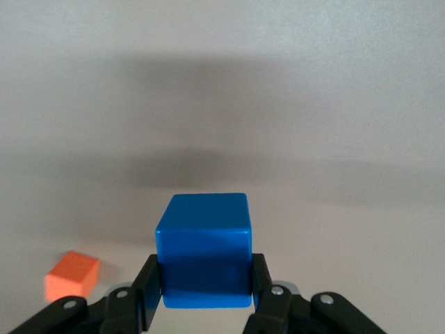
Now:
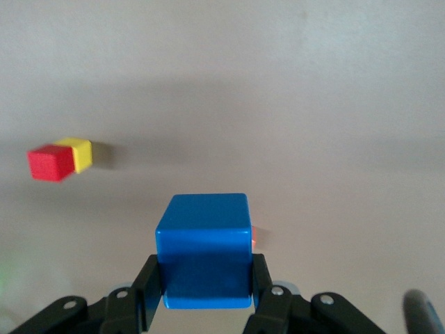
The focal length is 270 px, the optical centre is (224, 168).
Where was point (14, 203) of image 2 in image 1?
out of view
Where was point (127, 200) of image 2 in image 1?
out of view
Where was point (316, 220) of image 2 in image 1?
hidden
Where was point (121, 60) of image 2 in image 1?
out of view
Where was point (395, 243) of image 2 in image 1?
hidden
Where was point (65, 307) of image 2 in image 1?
on the gripper
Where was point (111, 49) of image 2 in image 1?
out of view
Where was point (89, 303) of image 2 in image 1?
on the gripper
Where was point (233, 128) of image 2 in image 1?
[41, 124]
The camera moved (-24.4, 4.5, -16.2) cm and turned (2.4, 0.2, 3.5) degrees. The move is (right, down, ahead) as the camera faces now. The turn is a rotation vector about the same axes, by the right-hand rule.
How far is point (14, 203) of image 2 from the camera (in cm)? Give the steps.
Same point in image 1: out of view, so can't triangulate
Depth by eye ≈ 59.8 cm
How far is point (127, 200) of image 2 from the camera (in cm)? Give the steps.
Same point in image 1: out of view, so can't triangulate
Depth by eye ≈ 56.8 cm
